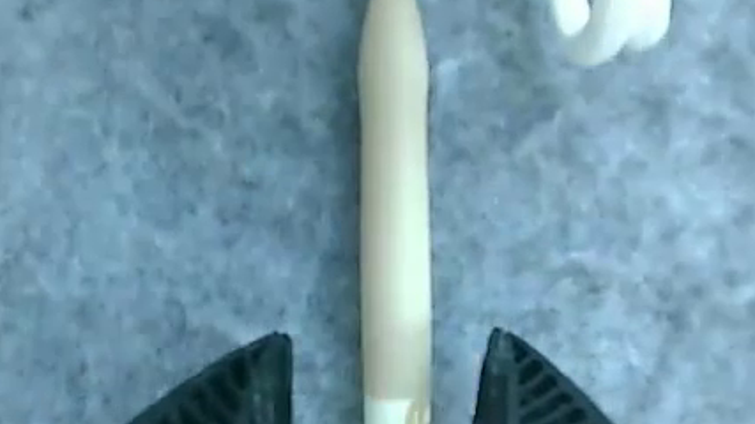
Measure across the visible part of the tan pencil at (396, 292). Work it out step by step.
True span ≈ 1.1 cm
Edges: (362, 294), (430, 292)
Apparent span = √((430 - 362)² + (294 - 292)²) = 68 px
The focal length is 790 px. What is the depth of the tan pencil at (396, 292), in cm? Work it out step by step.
Depth = focal length · true span / apparent span = 790 · 1.1 / 68 = 12.8 cm
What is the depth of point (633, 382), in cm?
13.2
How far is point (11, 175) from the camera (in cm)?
13.3
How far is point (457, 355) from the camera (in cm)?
13.2
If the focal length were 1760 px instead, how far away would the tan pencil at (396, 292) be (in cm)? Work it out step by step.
Depth = focal length · true span / apparent span = 1760 · 1.1 / 68 = 28.5 cm
